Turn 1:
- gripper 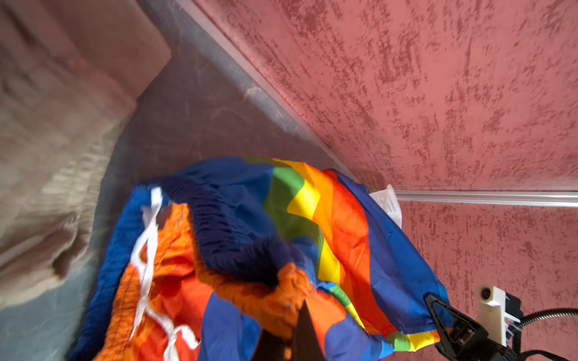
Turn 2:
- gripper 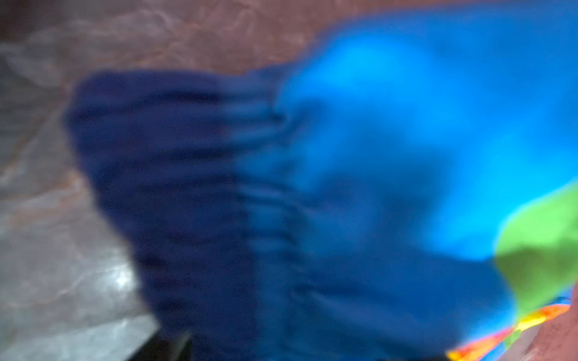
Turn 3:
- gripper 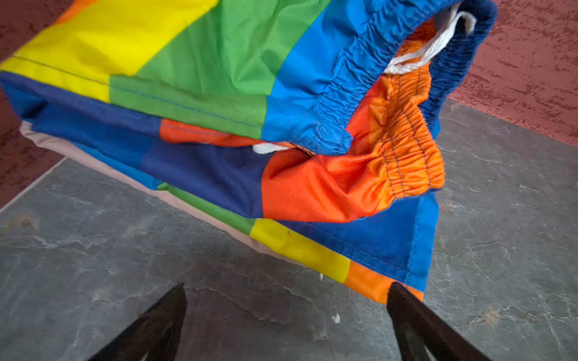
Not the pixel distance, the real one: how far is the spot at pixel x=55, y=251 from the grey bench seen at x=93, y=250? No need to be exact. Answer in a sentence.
It's about 22 mm.
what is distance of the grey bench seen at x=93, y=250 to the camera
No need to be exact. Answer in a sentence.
I'd say 144 mm.
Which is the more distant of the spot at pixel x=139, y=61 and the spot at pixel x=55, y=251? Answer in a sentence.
That would be the spot at pixel x=55, y=251.
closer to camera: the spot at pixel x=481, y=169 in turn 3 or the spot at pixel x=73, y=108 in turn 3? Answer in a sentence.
The closer one is the spot at pixel x=73, y=108 in turn 3.
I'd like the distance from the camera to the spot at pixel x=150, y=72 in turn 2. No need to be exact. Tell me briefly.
Somewhere near 64 mm.
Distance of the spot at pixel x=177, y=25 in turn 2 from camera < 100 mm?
yes
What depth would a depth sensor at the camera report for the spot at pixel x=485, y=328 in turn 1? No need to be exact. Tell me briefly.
Around 332 mm.
